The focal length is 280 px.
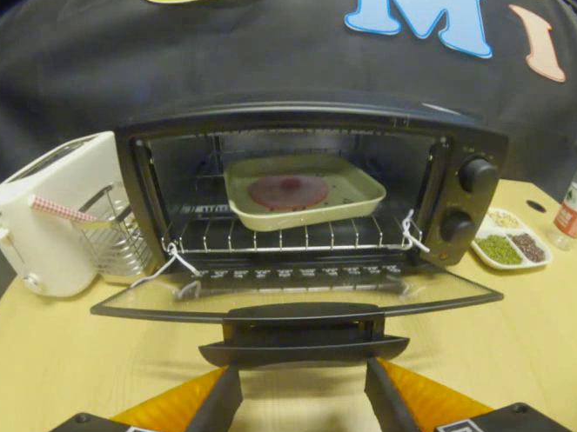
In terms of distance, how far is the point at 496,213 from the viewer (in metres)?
0.40

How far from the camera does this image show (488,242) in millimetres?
338

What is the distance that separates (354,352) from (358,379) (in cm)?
11.1

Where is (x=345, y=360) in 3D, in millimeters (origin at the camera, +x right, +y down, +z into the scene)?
(30, 86, 126)

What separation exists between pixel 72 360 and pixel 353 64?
66.9 centimetres

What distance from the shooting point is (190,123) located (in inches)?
7.60

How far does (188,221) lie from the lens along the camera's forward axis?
12.82 inches

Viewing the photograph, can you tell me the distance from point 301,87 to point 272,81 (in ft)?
0.18

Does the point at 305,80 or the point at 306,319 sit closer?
the point at 306,319

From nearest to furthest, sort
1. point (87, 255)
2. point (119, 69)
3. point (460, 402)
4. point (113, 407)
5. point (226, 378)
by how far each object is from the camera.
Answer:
point (460, 402) → point (226, 378) → point (113, 407) → point (87, 255) → point (119, 69)

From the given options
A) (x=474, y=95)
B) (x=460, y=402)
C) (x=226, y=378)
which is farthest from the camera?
(x=474, y=95)

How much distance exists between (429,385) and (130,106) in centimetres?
62.6

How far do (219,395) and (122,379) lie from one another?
178 mm

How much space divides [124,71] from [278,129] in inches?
17.79

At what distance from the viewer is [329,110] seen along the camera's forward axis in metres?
0.19

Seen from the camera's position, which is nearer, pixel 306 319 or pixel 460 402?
pixel 460 402

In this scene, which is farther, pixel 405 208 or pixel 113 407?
pixel 405 208

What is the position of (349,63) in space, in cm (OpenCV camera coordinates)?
(11.2, -33.6, 44.9)

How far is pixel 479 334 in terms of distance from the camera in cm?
22.2

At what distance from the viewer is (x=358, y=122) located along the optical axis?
0.643ft

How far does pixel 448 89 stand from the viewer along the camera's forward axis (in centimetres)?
46.6

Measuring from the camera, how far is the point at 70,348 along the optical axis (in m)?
0.21

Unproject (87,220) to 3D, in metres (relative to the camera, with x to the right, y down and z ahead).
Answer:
(-0.227, -0.002, 0.255)
